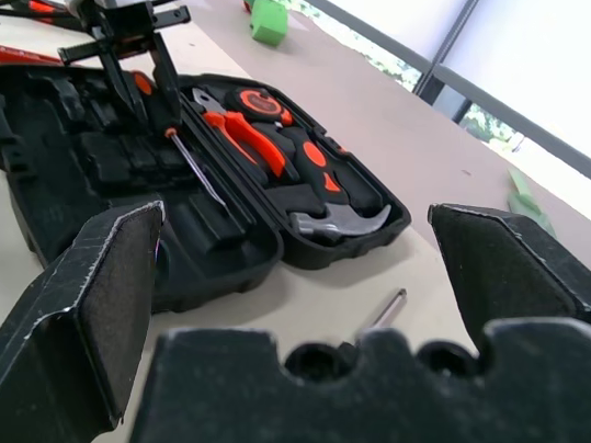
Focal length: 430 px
The estimated depth of point [487, 50] from the camera is eighty-three centimetres.
The estimated depth of point [416, 142] from the camera is sixty-six centimetres.
The estimated depth of point [469, 16] from the camera is eighty-five centimetres.
The estimated depth of point [330, 170] from the camera is thirty-nine centimetres.
The estimated depth of point [220, 227] from the camera is twenty-nine centimetres.
The estimated depth of point [222, 161] from the camera is thirty-three centimetres.
The camera is separated from point [362, 286] by thirty-three centimetres.
In the real scene, point [487, 50] and point [222, 161] are separated by seventy-two centimetres, point to point.
